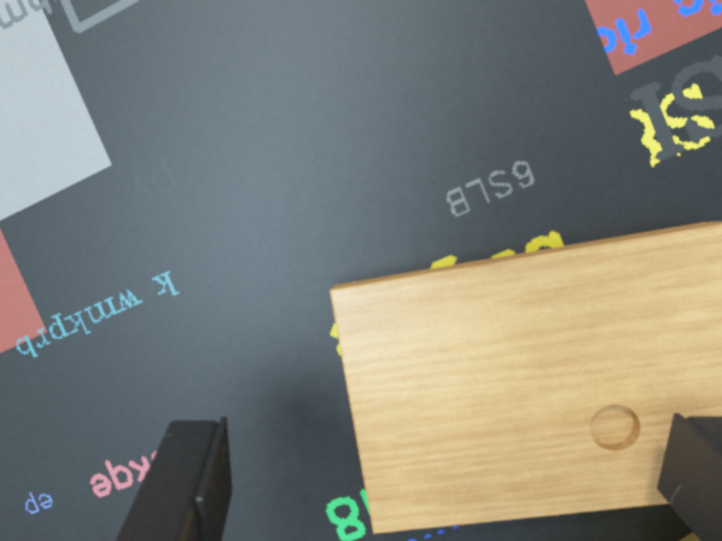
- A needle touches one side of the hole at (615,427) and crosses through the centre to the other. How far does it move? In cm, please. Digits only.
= 1.1
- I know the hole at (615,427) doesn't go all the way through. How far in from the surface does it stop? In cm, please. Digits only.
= 0.4
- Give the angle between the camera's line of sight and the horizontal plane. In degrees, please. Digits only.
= 85
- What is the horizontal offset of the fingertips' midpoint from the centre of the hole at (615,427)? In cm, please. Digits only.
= 4.1
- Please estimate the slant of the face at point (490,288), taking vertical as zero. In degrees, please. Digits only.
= 90
